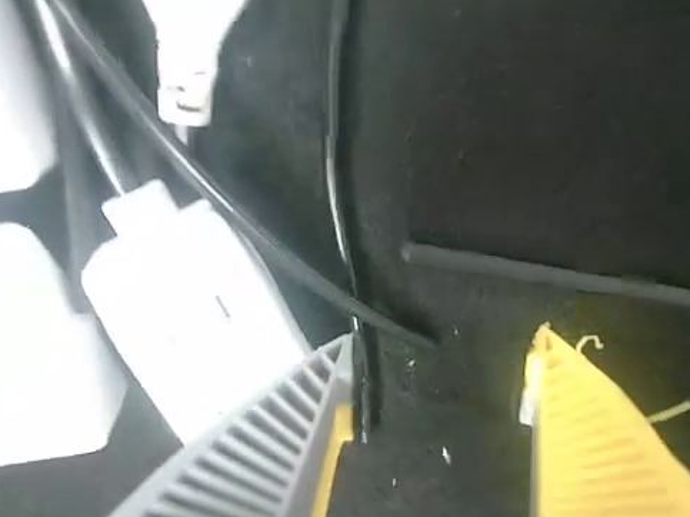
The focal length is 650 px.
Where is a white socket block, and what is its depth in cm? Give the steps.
Position in the image: (197, 317)
Edges: (116, 345), (249, 251)
Size in the image = sqrt((249 - 116)**2 + (345 - 251)**2) = 163 px
Real size ~ 3.5 cm
Distance from the camera = focal length * real size / size in the image = 650 * 3.5 / 163 = 14.0 cm
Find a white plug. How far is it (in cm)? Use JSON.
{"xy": [197, 9], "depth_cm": 12.6}
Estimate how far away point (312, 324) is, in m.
0.155
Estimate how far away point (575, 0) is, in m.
0.132
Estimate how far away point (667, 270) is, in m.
0.152
